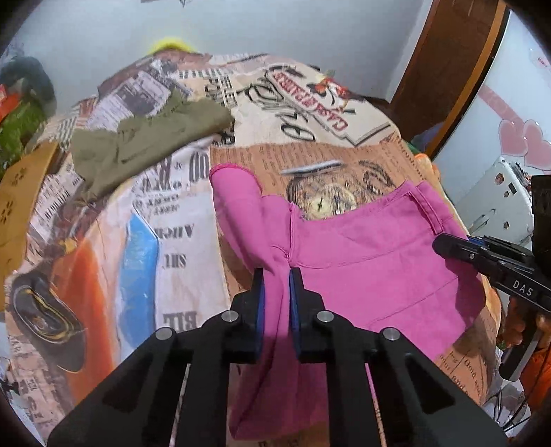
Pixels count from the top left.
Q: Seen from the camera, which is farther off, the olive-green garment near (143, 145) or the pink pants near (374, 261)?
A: The olive-green garment
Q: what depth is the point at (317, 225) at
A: 166 mm
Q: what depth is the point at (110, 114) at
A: 361 mm
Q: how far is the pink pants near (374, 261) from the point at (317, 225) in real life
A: 53 mm
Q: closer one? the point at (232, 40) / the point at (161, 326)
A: The point at (161, 326)
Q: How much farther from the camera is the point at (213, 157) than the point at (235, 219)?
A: 179 mm
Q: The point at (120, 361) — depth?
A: 119 mm
